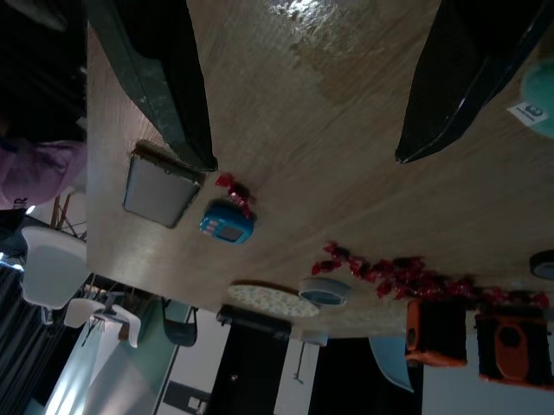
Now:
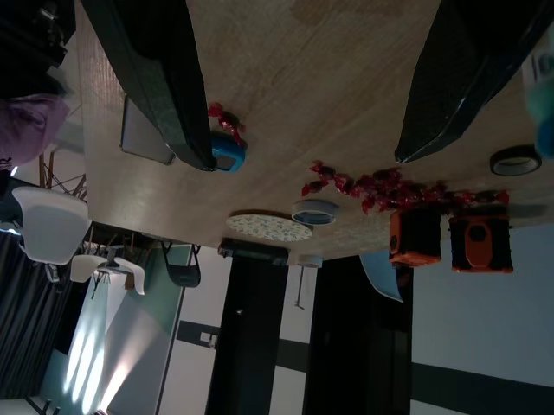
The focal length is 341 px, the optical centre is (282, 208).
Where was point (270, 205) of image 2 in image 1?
[276, 278]
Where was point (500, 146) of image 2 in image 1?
[543, 246]
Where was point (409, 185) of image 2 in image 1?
[432, 276]
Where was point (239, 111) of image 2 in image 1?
[251, 183]
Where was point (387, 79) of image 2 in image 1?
[419, 166]
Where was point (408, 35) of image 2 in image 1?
hidden
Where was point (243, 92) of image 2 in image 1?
[257, 165]
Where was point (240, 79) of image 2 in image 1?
[255, 152]
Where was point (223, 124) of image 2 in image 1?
[233, 195]
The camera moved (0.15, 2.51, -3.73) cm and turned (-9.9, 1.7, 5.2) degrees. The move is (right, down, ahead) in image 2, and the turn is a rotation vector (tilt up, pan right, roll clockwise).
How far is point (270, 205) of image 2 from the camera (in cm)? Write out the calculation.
Match in image 1: (276, 278)
Lens distortion: small
Corrected for the turn = (276, 278) rotated by (9.9, -1.7, -5.2) degrees = (270, 219)
Parallax in y = 219 - 205 = 14 px
Pixels from centre = 219 - 208 = 11 px
Depth = (focal length * move down - pixels from centre * move ahead) / parallax = (341 * 2.51 - 11 * (-3.73)) / 14 = (855.91 - (-41.03)) / 14 = 896.94 / 14 = 64.1 cm
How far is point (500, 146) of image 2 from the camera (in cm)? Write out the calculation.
Match in image 1: (543, 246)
Lens distortion: small
Corrected for the turn = (543, 246) rotated by (9.9, -1.7, -5.2) degrees = (527, 164)
Parallax in x = 527 - 500 = 27 px
Pixels from centre = 527 - 282 = 245 px
Depth = (focal length * move right - pixels from centre * move ahead) / parallax = (341 * 0.15 - 245 * (-3.73)) / 27 = (51.15 - (-913.85)) / 27 = 965 / 27 = 35.7 cm
